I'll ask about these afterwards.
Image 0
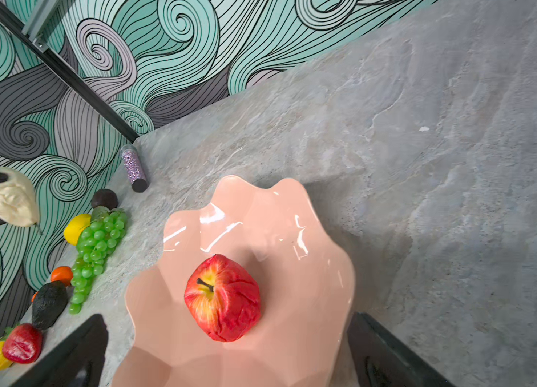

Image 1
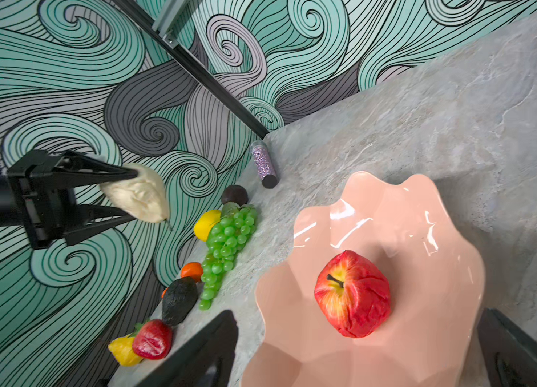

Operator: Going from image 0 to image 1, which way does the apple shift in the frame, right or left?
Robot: right
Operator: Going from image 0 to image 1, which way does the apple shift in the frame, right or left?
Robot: right
